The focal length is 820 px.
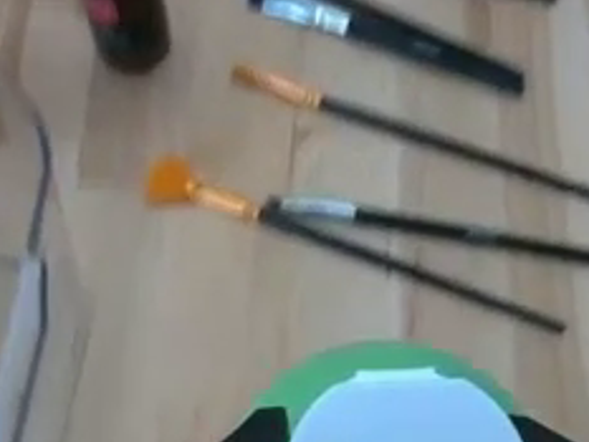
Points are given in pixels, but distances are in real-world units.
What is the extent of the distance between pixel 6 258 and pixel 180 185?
7.5cm

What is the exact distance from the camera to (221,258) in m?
0.330

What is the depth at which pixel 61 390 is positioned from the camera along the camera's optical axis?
305 millimetres

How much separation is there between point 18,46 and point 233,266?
143 millimetres

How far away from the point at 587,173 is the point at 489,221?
0.051m

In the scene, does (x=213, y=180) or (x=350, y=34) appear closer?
(x=213, y=180)

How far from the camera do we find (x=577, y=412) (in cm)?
30.4

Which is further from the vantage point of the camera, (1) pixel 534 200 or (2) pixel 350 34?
(2) pixel 350 34

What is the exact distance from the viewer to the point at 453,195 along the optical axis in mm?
345

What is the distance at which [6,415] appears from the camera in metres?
0.300

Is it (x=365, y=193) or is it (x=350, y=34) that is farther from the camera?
(x=350, y=34)

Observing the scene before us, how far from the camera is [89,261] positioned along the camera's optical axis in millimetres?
329

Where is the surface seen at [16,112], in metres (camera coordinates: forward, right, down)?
(0.359, -0.119, -0.046)

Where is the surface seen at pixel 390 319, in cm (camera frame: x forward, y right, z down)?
(32.0, 3.8, 3.9)

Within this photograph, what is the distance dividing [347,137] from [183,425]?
14.0 cm

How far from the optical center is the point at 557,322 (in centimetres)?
31.8

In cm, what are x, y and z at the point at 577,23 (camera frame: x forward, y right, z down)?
(38.6, 13.1, -9.1)

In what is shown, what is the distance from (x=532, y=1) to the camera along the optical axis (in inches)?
15.41

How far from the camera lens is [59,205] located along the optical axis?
34.0cm

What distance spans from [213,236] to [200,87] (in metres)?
0.072
